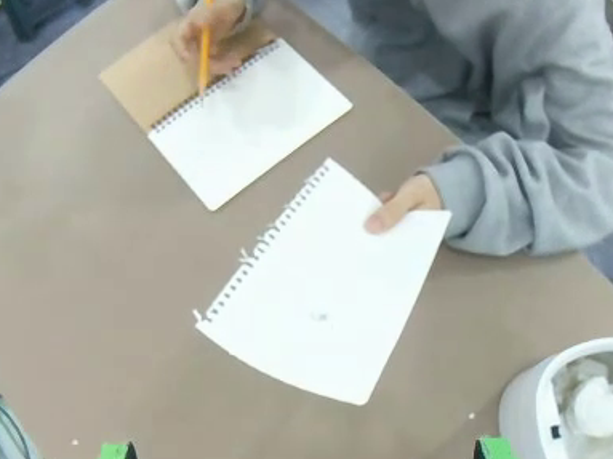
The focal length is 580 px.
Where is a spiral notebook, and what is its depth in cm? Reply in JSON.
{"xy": [316, 304], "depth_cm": 44.2}
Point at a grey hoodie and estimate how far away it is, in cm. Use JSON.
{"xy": [493, 32], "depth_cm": 59.6}
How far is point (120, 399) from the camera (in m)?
0.59
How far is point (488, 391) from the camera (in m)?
0.59
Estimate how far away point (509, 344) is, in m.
0.60
